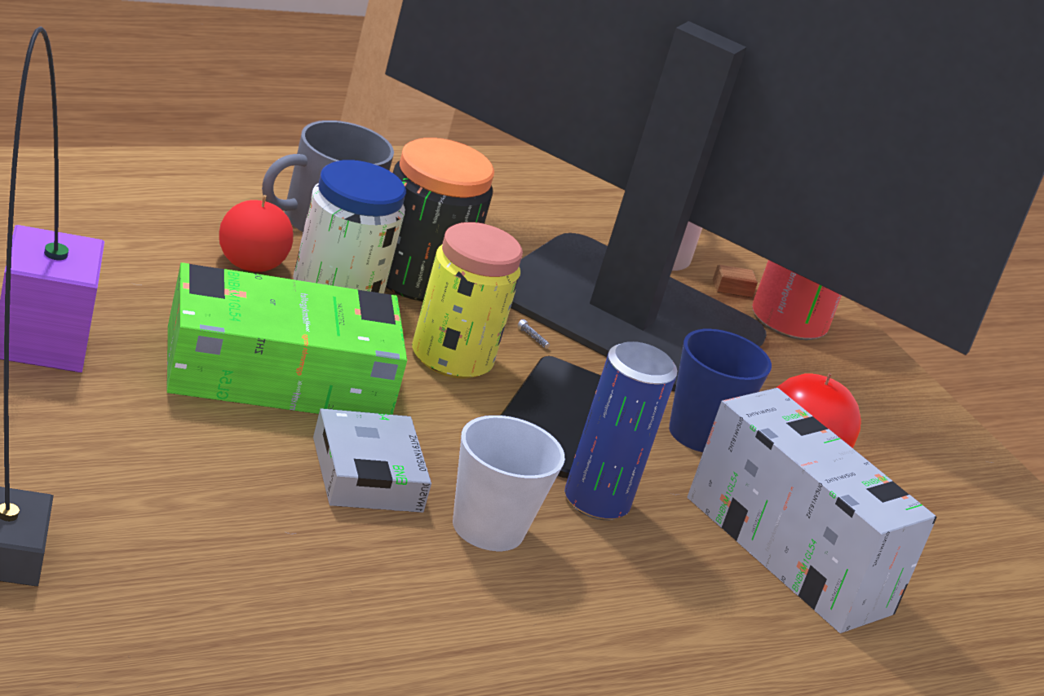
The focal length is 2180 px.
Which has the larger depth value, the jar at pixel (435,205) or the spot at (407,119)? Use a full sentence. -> Of the jar at pixel (435,205) and the spot at (407,119), the more remote from the camera is the spot at (407,119).
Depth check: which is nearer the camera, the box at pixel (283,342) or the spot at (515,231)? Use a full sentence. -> Looking at the box at pixel (283,342) and the spot at (515,231), what sits nearer the lens is the box at pixel (283,342).
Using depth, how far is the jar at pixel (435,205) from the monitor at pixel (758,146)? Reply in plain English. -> Straight-line distance, the jar at pixel (435,205) to the monitor at pixel (758,146): 27 centimetres.
